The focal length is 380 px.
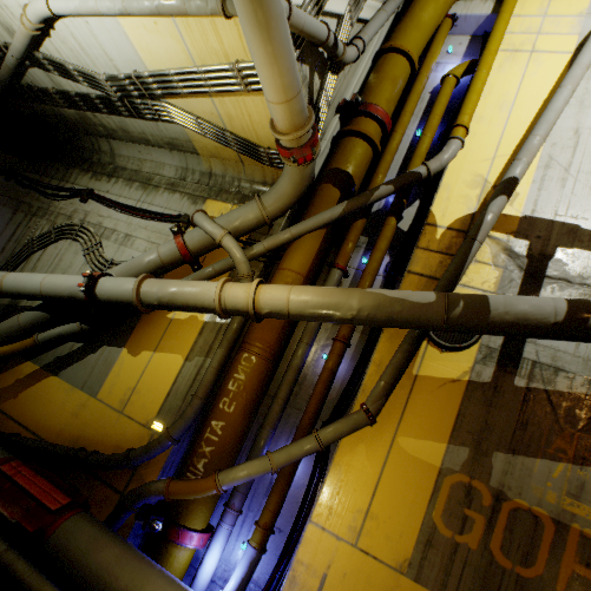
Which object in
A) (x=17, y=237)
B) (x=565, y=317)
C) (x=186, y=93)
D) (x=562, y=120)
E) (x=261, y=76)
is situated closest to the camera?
(x=565, y=317)

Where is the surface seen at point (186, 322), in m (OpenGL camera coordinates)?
(-2.01, -0.51, -6.81)

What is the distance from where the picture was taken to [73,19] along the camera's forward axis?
19.3 ft

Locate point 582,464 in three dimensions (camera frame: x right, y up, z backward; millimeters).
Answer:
(3501, -2085, -4748)

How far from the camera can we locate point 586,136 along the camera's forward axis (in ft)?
21.6

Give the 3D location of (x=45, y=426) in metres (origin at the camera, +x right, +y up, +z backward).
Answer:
(-4.62, -2.42, -6.57)

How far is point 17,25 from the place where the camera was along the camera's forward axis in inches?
257

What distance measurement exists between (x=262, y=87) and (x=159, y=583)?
617 cm

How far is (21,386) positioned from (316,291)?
20.6 ft

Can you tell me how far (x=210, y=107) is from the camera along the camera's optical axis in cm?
645

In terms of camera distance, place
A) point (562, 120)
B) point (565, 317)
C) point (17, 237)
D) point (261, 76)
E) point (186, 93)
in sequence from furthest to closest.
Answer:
point (17, 237) > point (562, 120) > point (186, 93) > point (261, 76) > point (565, 317)

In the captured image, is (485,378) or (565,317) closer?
(565,317)

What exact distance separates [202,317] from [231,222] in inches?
70.5

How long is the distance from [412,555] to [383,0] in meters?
10.0

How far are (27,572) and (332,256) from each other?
6.30m

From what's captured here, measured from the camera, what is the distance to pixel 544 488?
4715 millimetres

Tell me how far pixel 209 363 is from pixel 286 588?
3311 mm

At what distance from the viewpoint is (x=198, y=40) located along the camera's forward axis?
17.4 feet

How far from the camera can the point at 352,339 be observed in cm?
648

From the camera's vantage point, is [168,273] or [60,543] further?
[168,273]

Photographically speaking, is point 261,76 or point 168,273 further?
point 168,273

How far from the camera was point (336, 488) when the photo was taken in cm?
518

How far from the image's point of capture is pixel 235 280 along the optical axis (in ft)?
22.8
